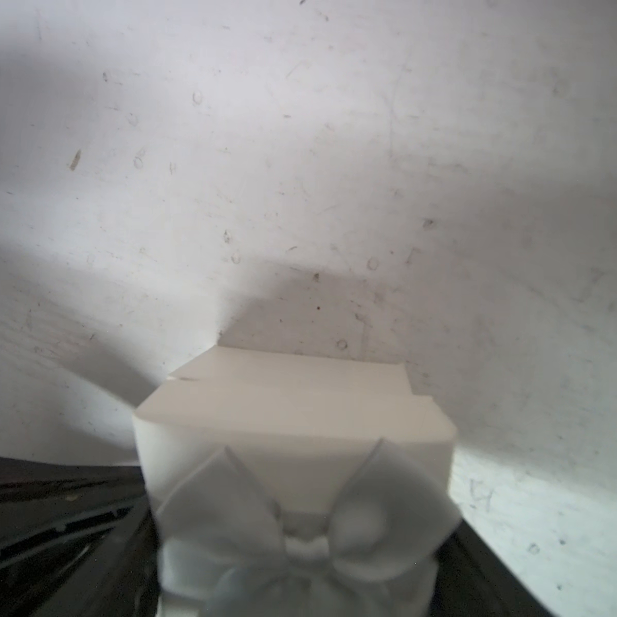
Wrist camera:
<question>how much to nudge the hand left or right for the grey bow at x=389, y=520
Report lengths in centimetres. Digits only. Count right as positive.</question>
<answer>1.9</answer>
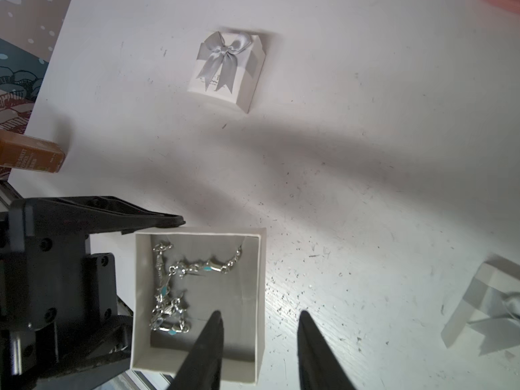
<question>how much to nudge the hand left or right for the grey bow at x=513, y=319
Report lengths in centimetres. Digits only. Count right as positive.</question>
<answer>19.3</answer>
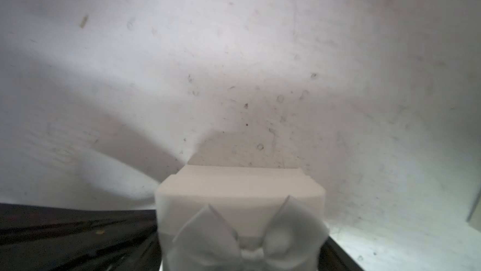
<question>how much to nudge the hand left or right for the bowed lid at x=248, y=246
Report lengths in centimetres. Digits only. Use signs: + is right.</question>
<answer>0.3</answer>
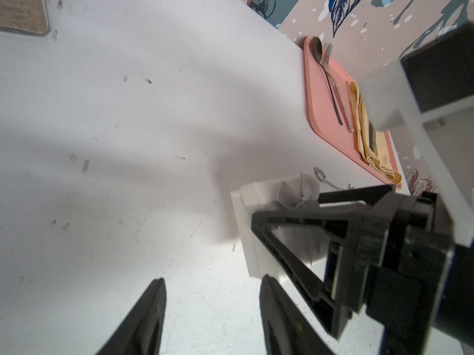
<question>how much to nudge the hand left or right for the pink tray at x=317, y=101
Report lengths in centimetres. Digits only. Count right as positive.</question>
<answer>22.2</answer>
